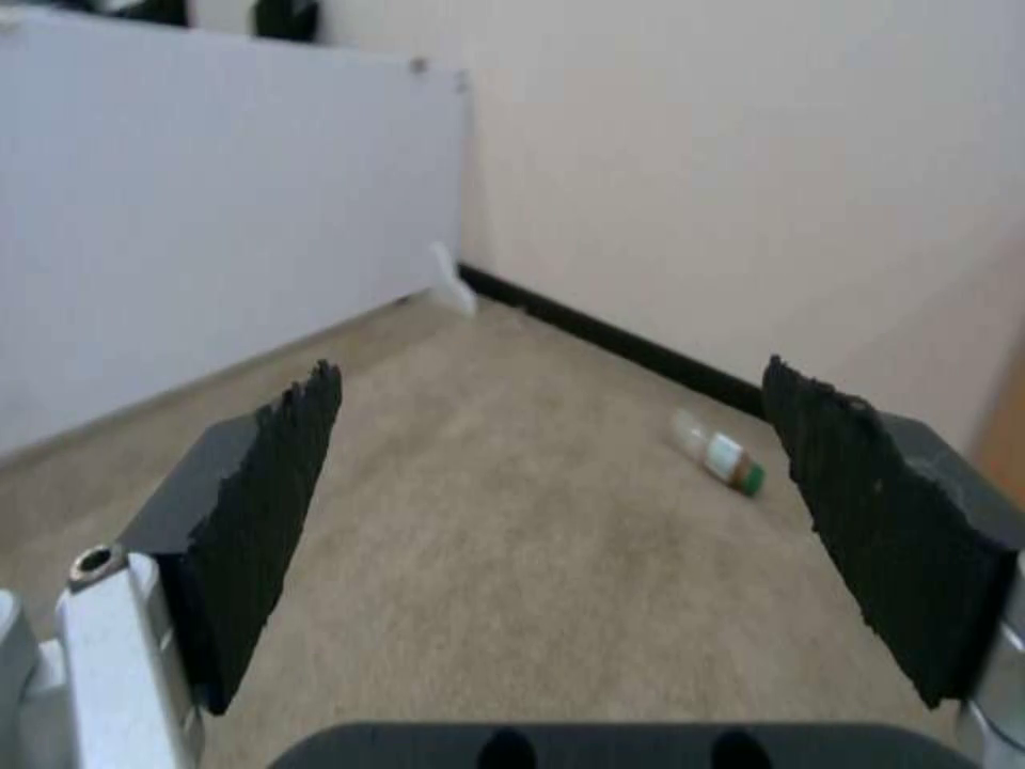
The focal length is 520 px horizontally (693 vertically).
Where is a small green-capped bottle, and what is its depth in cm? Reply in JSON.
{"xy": [720, 454], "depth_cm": 86.6}
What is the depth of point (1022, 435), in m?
0.719
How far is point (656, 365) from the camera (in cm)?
114.9
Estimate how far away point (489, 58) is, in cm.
120.0
